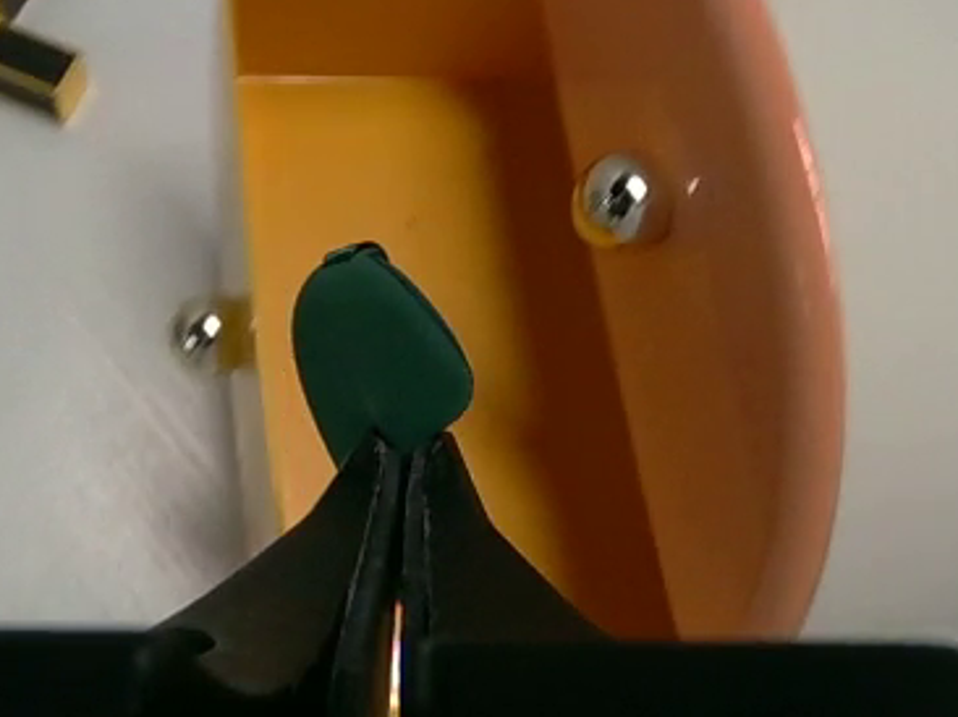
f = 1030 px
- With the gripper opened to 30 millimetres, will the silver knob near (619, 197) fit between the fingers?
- yes
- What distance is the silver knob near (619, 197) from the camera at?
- ~22.3 centimetres
